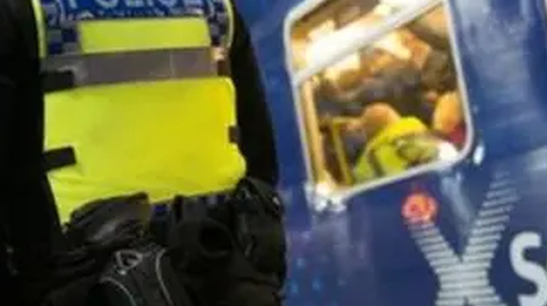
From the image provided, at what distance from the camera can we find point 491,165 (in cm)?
392

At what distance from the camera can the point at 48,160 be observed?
1.87 metres

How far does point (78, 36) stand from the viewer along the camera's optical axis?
190cm

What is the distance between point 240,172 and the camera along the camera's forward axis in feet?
6.87

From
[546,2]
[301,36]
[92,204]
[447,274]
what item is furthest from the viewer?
[301,36]

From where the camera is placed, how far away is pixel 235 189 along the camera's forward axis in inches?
80.2

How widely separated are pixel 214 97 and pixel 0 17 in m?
0.39

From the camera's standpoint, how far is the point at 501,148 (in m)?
3.85

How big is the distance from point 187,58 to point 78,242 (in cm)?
36

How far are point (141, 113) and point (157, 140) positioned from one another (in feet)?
0.16

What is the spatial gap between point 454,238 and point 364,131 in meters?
0.87

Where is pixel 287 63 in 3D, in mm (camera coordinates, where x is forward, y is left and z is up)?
(5416, -64, 394)

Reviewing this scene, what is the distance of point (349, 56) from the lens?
4.85m

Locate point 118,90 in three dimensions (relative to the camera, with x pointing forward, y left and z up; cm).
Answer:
(191, 24, 10)

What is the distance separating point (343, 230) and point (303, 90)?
66 centimetres

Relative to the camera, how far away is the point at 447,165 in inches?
165

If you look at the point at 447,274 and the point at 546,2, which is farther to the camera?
the point at 447,274

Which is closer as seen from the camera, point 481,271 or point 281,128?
point 481,271

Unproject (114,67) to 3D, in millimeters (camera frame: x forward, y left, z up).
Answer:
(1914, 246, 133)

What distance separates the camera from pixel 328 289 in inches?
208

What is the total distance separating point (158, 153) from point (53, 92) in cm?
19

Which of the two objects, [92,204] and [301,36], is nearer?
[92,204]

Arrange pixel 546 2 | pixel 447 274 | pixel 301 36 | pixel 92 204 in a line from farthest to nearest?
pixel 301 36, pixel 447 274, pixel 546 2, pixel 92 204
